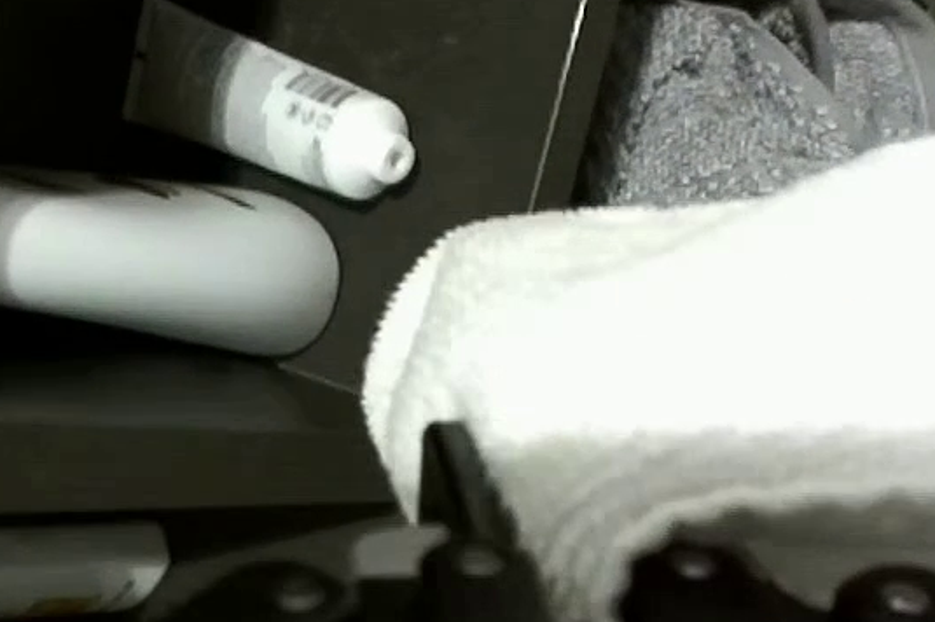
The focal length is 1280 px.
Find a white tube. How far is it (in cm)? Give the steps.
Pixel: (224, 93)
Edges: (244, 158), (290, 56)
Size in the image = √((290 - 244)² + (158 - 56)²) = 112 px
True size ≈ 3.4 cm
Depth = focal length · true size / size in the image = 1280 · 3.4 / 112 = 38.9 cm
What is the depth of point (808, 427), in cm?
14.1
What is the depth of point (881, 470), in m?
0.14
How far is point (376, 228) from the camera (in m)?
0.39
